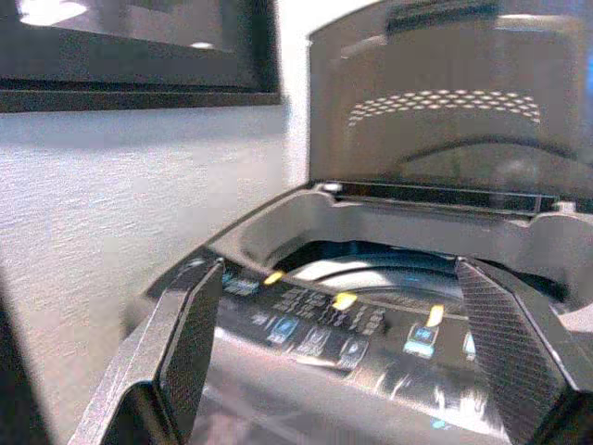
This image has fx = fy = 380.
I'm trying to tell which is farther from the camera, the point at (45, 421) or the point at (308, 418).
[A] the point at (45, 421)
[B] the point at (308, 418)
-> [A] the point at (45, 421)
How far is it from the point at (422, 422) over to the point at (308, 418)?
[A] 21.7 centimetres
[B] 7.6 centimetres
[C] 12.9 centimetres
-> [B] 7.6 centimetres
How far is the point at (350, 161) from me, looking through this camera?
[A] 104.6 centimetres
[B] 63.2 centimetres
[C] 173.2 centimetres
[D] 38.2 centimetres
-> [B] 63.2 centimetres
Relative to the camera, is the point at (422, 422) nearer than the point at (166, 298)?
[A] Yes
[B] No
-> [B] No
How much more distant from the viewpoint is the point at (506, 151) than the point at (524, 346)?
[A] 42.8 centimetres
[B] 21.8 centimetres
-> [A] 42.8 centimetres
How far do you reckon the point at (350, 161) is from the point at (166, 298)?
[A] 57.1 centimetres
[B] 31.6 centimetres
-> [A] 57.1 centimetres
